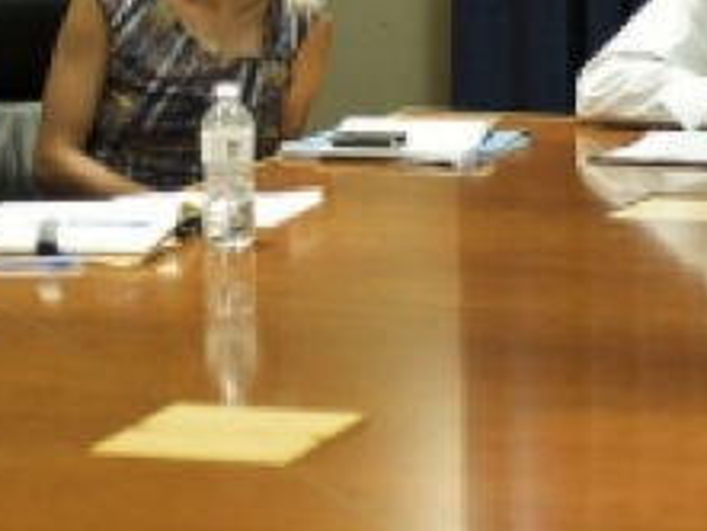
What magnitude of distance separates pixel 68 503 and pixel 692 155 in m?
2.25

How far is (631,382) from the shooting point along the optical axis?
2971mm

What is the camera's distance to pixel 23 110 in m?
5.13

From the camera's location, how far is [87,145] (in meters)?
4.94

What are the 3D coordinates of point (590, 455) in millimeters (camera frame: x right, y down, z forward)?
(216, 174, 2649)

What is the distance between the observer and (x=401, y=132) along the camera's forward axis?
472 cm

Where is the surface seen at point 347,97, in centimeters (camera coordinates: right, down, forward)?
(-2, -41, 704)

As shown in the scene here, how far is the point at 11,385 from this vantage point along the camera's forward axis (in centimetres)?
295

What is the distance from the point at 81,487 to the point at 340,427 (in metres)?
0.33

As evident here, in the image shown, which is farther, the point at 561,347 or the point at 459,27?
the point at 459,27

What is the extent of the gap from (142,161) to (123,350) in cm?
180

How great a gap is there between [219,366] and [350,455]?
0.45 meters

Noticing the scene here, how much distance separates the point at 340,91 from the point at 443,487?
4572 mm

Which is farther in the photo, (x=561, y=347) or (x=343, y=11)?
(x=343, y=11)

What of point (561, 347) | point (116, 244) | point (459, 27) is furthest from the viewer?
point (459, 27)

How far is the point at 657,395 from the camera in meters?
2.91

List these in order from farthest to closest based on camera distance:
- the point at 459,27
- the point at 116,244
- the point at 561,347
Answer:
1. the point at 459,27
2. the point at 116,244
3. the point at 561,347

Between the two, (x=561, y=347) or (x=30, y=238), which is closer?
(x=561, y=347)

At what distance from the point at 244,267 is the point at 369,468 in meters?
1.13

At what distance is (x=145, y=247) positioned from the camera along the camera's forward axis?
373 centimetres

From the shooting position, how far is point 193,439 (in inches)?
106

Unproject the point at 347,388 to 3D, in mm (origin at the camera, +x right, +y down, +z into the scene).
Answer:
(-7, 126, 2934)

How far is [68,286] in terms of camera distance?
357 centimetres
